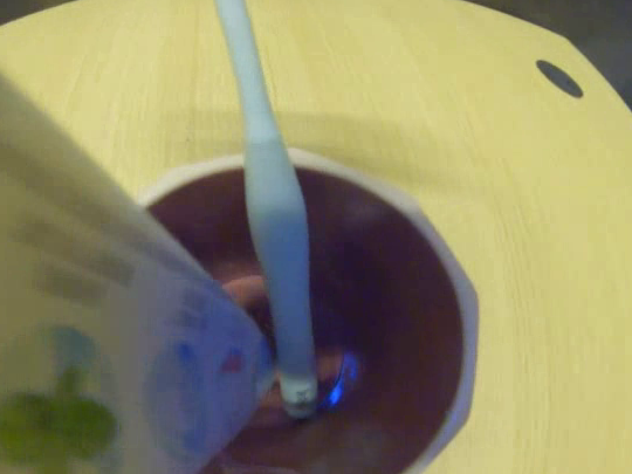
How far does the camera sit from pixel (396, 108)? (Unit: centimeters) about 20.3 centimeters
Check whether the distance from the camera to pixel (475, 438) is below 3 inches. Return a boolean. false
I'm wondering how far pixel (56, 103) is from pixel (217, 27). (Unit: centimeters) about 11.8 centimeters
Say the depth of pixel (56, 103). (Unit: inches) about 6.9 inches
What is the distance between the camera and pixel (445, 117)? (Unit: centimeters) about 20.6 centimeters
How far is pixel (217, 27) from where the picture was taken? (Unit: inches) about 8.4 inches
